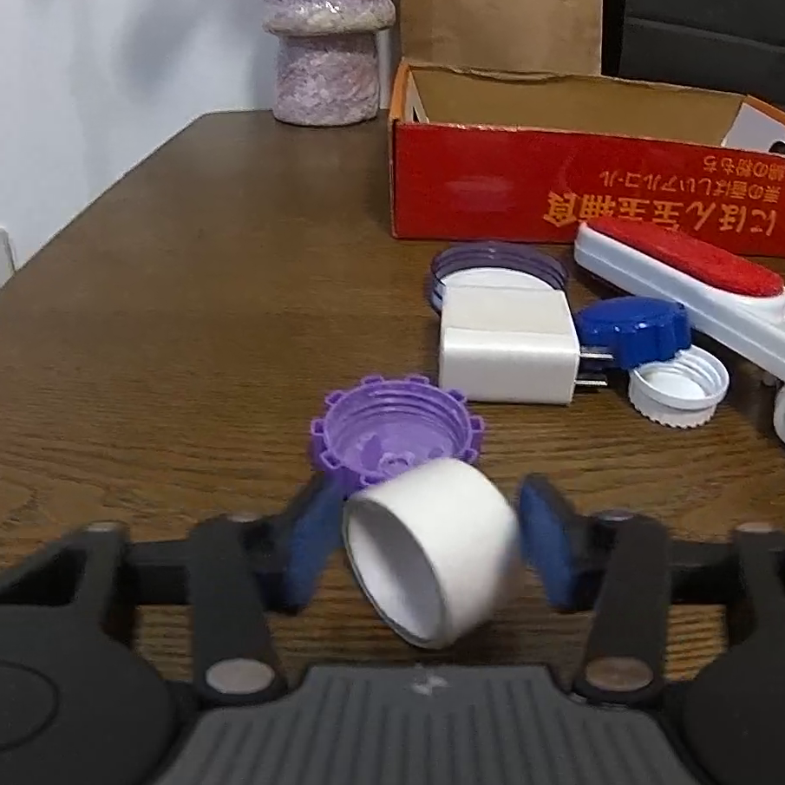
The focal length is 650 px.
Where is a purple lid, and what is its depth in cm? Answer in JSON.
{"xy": [380, 428], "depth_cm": 20.5}
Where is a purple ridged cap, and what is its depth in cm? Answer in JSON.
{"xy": [467, 256], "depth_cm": 33.4}
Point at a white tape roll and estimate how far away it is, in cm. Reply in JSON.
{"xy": [428, 538], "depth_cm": 13.3}
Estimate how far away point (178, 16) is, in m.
0.635
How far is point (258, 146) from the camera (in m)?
0.535
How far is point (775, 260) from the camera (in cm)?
37.6
